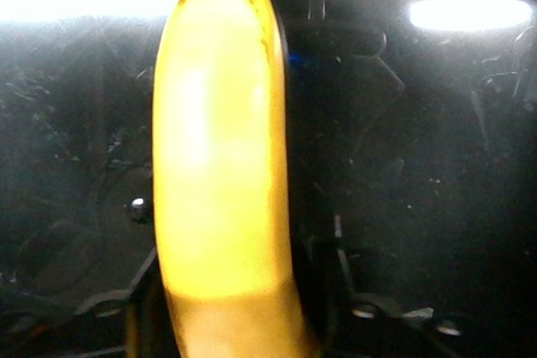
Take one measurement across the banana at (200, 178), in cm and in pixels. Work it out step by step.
Real size ≈ 3.6 cm
Opposite edges: (153, 184), (287, 168)
Size in pixels = sqrt((287 - 153)^2 + (184 - 168)^2) = 135 px
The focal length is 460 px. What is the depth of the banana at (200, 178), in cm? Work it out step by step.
Distance from the camera = focal length * real size / size in pixels = 460 * 3.6 / 135 = 12.3 cm
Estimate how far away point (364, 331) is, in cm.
10.8
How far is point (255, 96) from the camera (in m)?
0.113
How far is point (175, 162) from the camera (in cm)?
11.5
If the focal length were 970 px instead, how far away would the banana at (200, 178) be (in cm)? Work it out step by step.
Distance from the camera = focal length * real size / size in pixels = 970 * 3.6 / 135 = 25.9 cm
